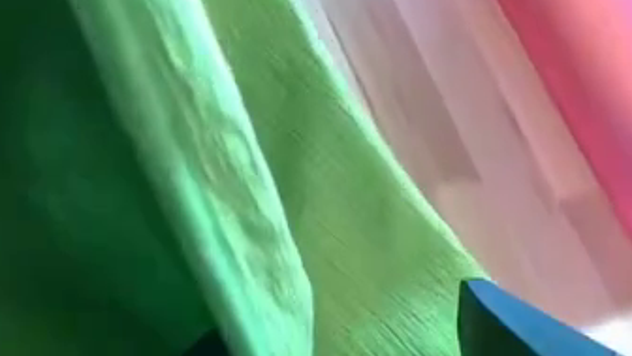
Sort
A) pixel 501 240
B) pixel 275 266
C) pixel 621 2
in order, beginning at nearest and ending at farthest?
pixel 275 266, pixel 501 240, pixel 621 2

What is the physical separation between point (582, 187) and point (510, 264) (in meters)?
0.078

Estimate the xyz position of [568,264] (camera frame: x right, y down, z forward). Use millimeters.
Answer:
(108, 37, 257)

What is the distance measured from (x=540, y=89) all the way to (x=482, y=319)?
24.8 centimetres

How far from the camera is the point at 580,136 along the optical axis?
308mm

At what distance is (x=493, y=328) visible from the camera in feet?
0.288

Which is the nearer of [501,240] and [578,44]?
[501,240]

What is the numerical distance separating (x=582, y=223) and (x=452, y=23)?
113 mm

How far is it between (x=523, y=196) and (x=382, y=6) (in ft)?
0.344

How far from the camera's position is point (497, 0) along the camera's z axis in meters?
0.334

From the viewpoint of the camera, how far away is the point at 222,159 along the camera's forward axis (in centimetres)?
8.7

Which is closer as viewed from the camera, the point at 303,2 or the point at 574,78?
the point at 303,2

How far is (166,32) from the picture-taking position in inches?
3.29

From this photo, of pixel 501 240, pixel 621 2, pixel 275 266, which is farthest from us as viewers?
pixel 621 2

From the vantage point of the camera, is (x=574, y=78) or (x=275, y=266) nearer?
(x=275, y=266)

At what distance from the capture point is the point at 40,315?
13.5cm

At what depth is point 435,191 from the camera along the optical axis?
236 millimetres

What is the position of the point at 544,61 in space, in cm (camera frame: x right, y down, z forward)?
(11.9, -6.0, 31.7)

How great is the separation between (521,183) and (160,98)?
21.7 cm

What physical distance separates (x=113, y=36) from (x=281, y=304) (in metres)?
0.043

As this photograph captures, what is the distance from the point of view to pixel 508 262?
0.239m

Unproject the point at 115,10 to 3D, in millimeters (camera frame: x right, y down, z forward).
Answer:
(-26, -22, 80)

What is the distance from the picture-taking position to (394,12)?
0.915 feet
